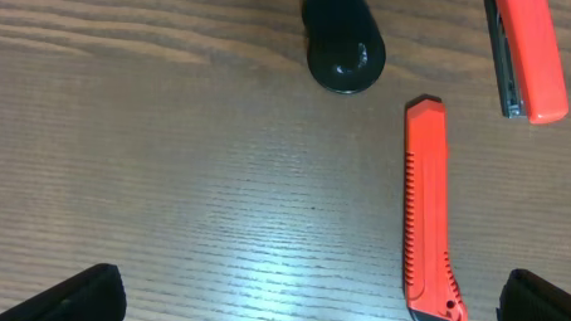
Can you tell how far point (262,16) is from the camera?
approximately 256 millimetres
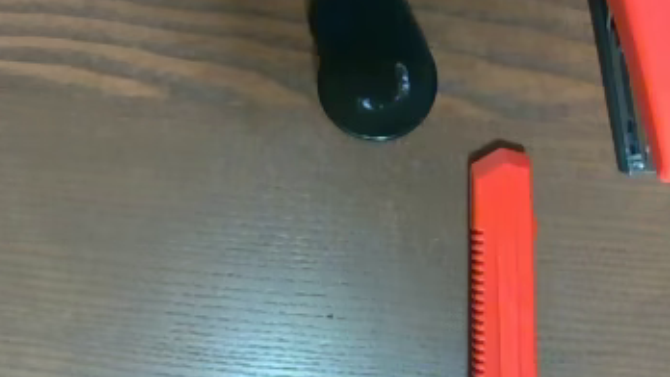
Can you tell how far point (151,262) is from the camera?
approximately 264 millimetres
